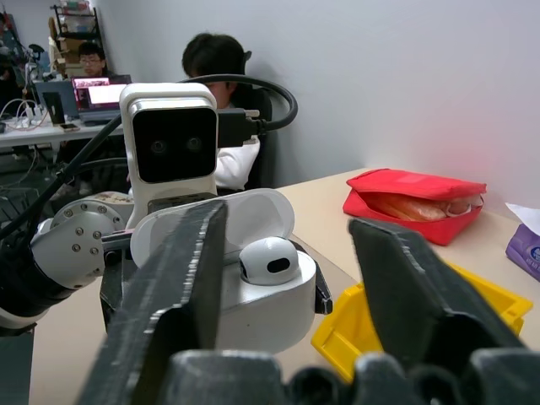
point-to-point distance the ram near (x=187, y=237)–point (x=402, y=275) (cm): not in the image
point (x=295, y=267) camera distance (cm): 11
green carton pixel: green carton not visible
